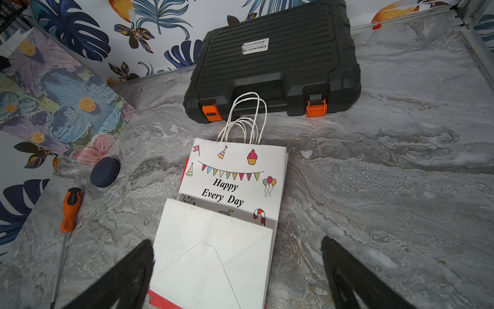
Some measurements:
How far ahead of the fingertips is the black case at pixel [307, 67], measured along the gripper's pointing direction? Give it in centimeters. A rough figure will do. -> 32
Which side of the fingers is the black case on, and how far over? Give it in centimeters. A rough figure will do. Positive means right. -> 13
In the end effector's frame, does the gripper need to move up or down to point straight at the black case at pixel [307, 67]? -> up
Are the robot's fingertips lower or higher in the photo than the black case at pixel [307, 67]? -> lower
